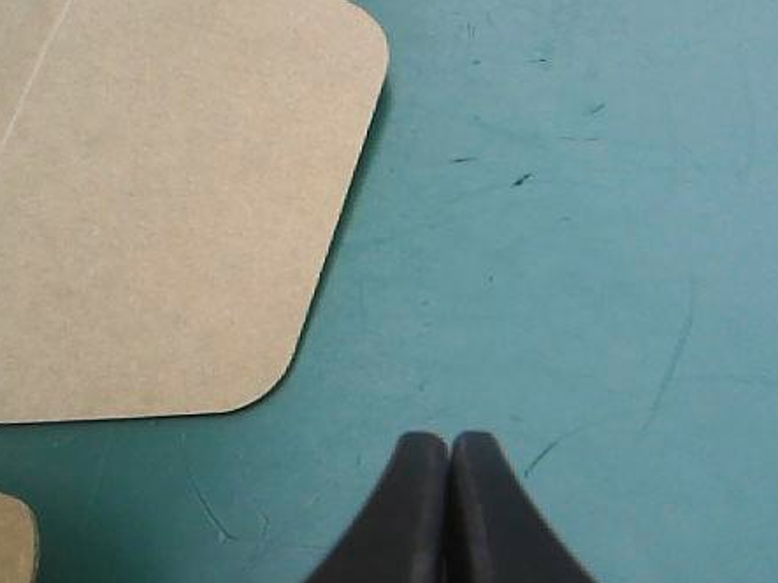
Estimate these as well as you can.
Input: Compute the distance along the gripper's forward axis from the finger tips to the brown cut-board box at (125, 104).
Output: 15.4 centimeters
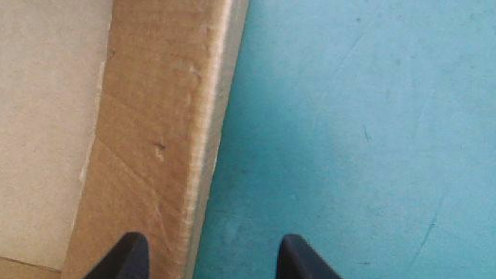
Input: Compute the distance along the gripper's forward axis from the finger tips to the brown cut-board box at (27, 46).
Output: 13.9 centimeters
